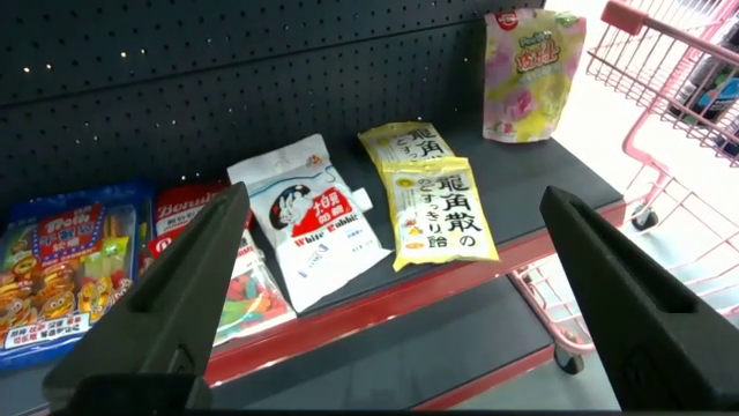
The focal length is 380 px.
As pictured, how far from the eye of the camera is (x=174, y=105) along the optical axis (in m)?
0.50

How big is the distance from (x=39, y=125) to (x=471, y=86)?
24.91 inches

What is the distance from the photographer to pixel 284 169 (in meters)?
0.53

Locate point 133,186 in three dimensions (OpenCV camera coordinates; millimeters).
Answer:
(-329, -42, 532)

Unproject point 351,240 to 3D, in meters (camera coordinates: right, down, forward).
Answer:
(-0.019, 0.031, 0.473)

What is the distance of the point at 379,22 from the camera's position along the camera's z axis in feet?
1.75

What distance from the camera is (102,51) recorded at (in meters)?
0.43

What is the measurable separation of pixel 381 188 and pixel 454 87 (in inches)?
9.68

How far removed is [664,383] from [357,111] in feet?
1.93

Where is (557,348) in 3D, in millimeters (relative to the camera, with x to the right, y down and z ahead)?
(431, 299, 853)

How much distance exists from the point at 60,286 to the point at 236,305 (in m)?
0.20

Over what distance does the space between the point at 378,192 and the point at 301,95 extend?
0.18m

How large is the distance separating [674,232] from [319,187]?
1298mm

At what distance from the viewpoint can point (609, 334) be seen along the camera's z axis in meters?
0.09

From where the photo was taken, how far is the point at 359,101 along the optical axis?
610 millimetres

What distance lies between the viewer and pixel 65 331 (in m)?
0.39

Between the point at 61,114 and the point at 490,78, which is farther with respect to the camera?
the point at 490,78

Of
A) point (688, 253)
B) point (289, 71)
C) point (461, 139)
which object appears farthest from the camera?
point (688, 253)

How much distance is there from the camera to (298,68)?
0.54m

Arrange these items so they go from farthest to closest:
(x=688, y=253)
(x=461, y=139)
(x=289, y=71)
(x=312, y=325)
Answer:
(x=688, y=253)
(x=461, y=139)
(x=289, y=71)
(x=312, y=325)

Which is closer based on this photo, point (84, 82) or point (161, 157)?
point (84, 82)

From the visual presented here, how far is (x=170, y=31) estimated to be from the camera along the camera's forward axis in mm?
448

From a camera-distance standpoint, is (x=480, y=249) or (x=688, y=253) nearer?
(x=480, y=249)
